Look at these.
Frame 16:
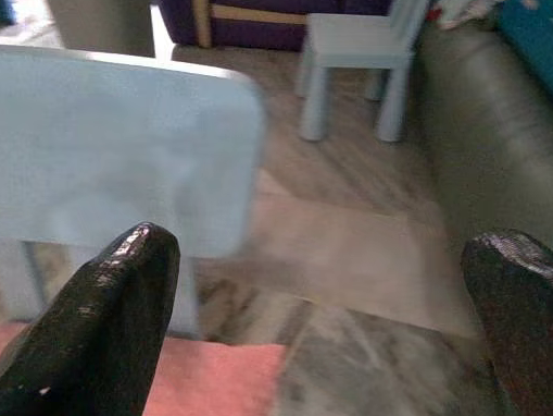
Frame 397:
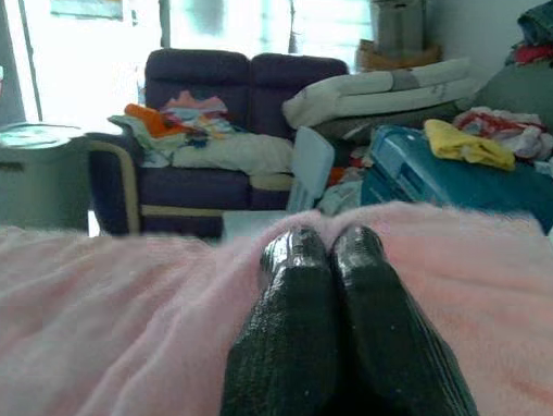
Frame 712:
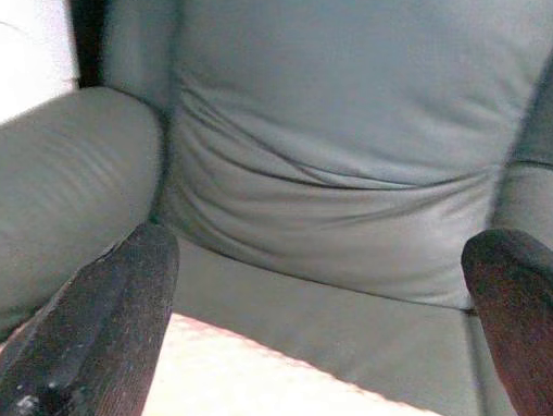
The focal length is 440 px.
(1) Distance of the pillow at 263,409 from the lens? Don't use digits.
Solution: thirty-four centimetres
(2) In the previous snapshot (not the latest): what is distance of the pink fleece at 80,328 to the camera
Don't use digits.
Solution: sixteen centimetres
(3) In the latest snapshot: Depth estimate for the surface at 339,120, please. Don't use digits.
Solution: fifty-eight centimetres
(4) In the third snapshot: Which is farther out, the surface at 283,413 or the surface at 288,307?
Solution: the surface at 288,307
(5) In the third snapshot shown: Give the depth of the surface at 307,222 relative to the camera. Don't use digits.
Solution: sixty-one centimetres
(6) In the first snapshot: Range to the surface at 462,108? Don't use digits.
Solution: eighty-eight centimetres
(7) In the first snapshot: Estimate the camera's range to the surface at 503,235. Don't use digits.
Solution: nine centimetres
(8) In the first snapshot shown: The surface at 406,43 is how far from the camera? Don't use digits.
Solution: one hundred eighteen centimetres
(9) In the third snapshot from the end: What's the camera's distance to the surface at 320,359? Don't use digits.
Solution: eighty-six centimetres
